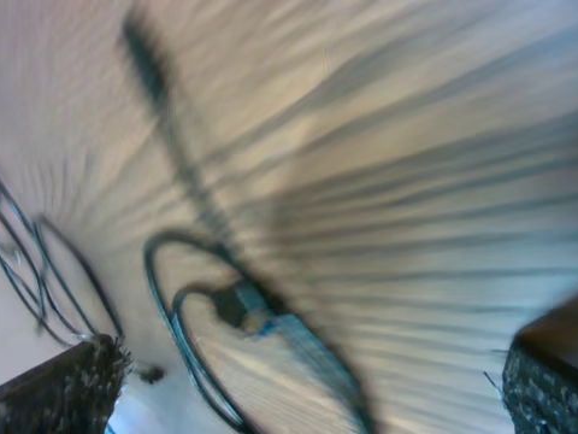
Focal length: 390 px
[request] Along the viewing direction, how far away is pixel (241, 59), in cm? Leave out the unit.
[reply] 11.2
[request] Along the viewing direction, how far away is pixel (367, 330), in cm? Leave out the unit.
[reply] 12.7
[request] Along the viewing direction, how far away is pixel (502, 42), in cm? Leave out the unit.
[reply] 6.7
[request] Along the viewing direction, how far away is pixel (382, 132), in cm? Leave out the unit.
[reply] 9.2
[request] Along the viewing direction, how far away is pixel (349, 81), in cm? Leave out the unit.
[reply] 9.2
